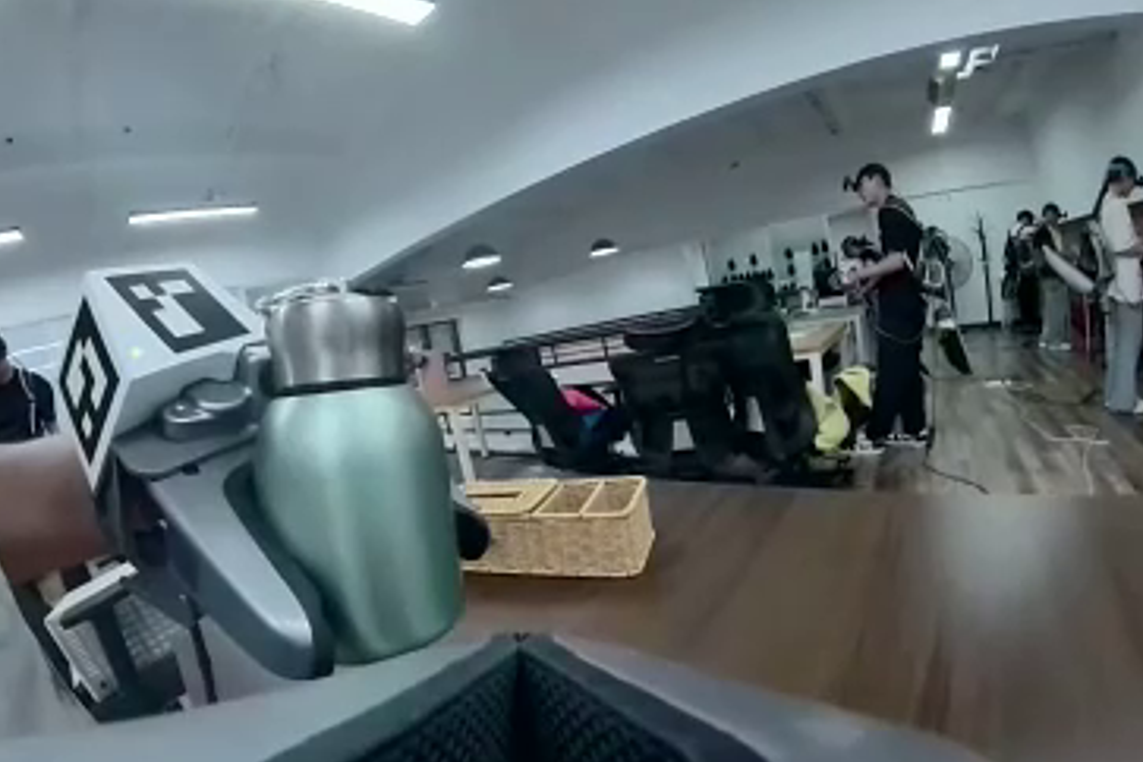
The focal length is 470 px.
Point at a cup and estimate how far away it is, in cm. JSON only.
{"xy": [351, 505], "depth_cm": 14.7}
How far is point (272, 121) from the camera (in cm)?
392.0
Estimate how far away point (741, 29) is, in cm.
218.9
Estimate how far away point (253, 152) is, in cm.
439.2
